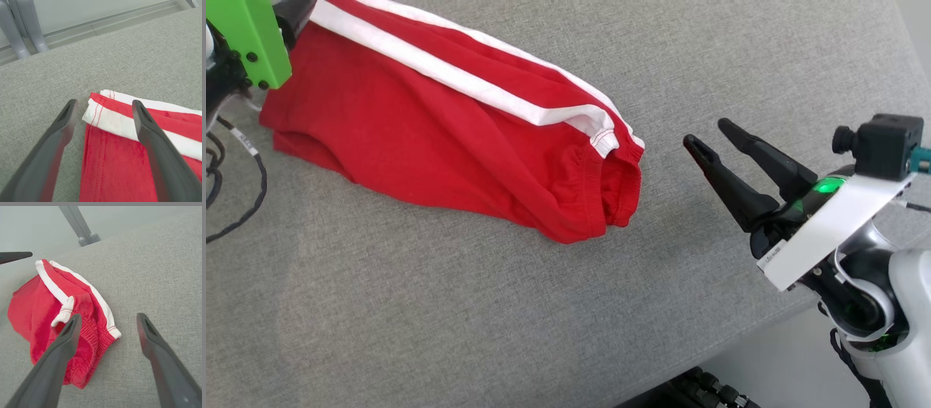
| depth of pixel <100, 221> | 0.624m |
| depth of pixel <123, 357> | 0.184m |
| depth of pixel <125, 343> | 0.190m |
| depth of pixel <79, 395> | 0.186m |
| depth of pixel <104, 297> | 0.244m |
| depth of pixel <74, 323> | 0.097m |
| 3D distance between pixel <125, 343> and pixel <74, 323> | 0.114m |
